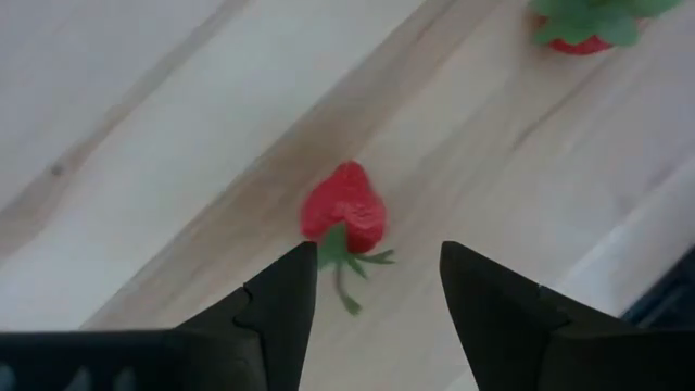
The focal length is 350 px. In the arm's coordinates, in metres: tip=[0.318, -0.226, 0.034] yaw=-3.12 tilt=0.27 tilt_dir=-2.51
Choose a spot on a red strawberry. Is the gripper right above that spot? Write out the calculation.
Red strawberry: pixel (345, 212)
Going straight down, the gripper lands at: (368, 244)
Offset right in the image ~ -0.009 m
Offset up in the image ~ 0.013 m
Image right, in the arm's axes = (cos(yaw), sin(yaw)) = (cos(-3.12), sin(-3.12)) = (-1.000, -0.022)
Image up, in the arm's axes = (-sin(yaw), cos(yaw)) = (0.022, -1.000)
Move = offset right * image right + offset up * image up = -0.009 * (-1.000, -0.022) + 0.013 * (0.022, -1.000) = (0.009, -0.013) m
Target = tip + move = (0.318, -0.226) + (0.009, -0.013) = (0.327, -0.239) m
Length of the move = sqrt(0.009**2 + (-0.013)**2) = 0.016 m
Lined up (within 0.02 m)? 0.016 < 0.02, so yes
